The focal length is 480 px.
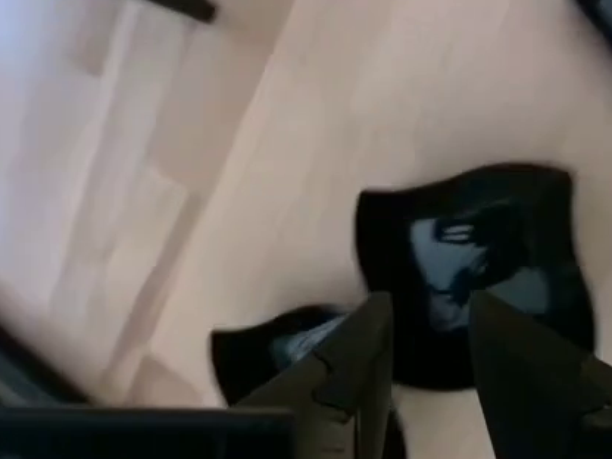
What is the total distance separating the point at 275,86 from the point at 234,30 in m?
0.04

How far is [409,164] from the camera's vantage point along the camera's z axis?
0.23m

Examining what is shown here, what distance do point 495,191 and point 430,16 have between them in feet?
0.29

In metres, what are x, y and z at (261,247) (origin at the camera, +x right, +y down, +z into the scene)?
(-0.024, 0.010, 0.273)

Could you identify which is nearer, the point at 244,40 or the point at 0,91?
the point at 244,40

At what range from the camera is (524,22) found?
7.67 inches

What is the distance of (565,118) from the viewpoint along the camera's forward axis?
0.19 m

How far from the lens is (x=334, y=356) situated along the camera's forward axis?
7.2cm

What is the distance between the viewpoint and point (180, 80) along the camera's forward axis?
0.28 meters

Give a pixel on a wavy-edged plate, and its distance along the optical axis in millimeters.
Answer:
(493, 247), 185 millimeters

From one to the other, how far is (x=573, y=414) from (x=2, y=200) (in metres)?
0.38

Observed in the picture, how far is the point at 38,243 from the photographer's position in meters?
0.34

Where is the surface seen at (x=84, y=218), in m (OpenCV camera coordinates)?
(-0.139, -0.007, 0.324)

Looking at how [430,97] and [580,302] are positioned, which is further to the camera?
[430,97]

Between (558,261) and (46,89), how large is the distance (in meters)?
0.31

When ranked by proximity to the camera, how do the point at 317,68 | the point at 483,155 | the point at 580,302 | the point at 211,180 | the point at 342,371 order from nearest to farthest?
the point at 342,371
the point at 580,302
the point at 483,155
the point at 317,68
the point at 211,180

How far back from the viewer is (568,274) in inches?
6.96

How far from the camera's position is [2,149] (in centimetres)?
34.2
